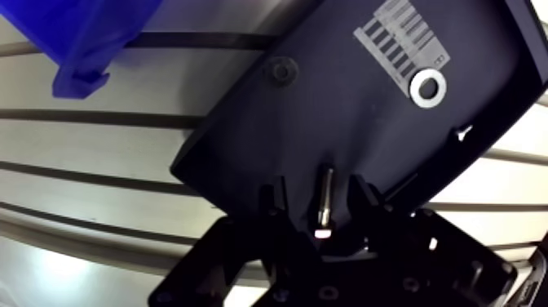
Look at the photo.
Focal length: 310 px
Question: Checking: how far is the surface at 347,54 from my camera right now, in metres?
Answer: 0.153 m

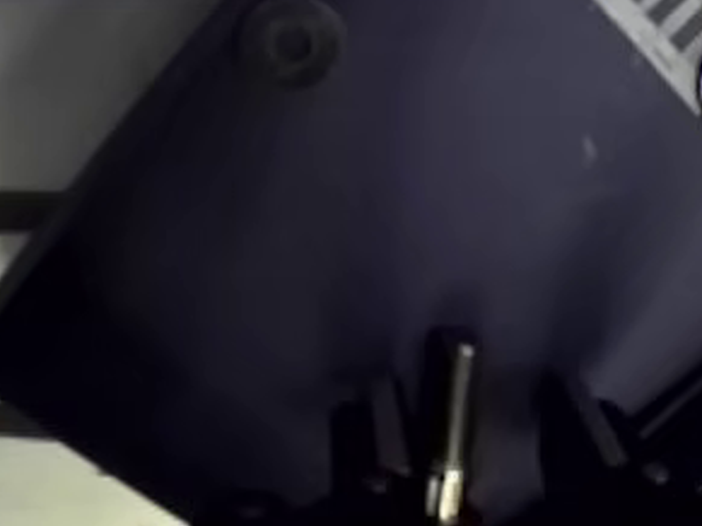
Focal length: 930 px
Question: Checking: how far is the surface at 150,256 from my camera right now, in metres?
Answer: 0.169 m

